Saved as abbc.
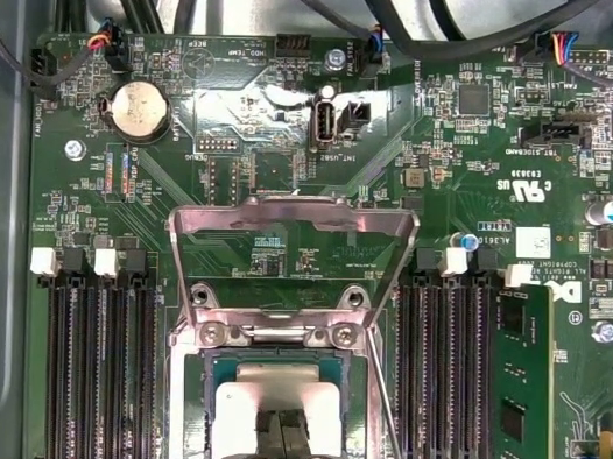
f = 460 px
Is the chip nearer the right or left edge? Right
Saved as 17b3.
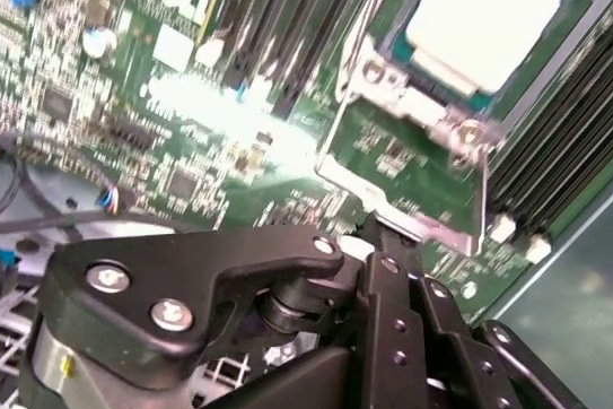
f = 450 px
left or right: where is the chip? Left
